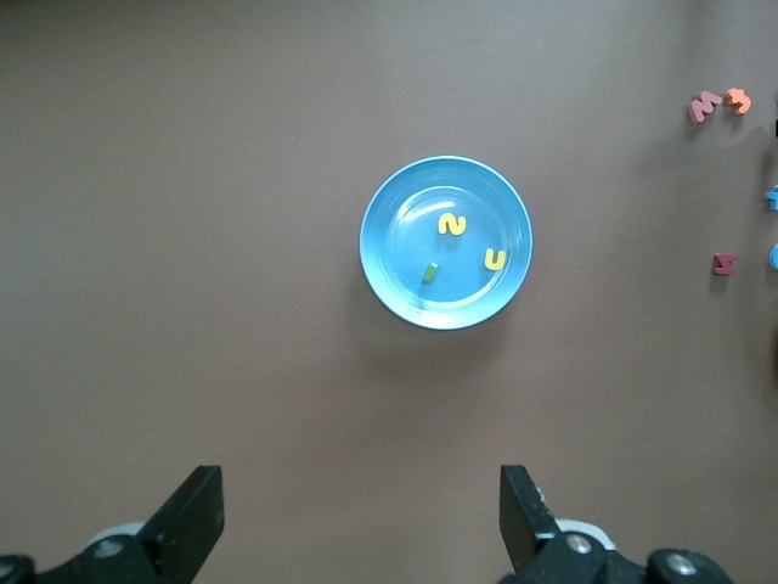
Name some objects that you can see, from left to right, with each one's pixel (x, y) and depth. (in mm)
blue plate: [446, 242], 557 mm
yellow letter: [446, 222], 551 mm
yellow letter: [490, 263], 556 mm

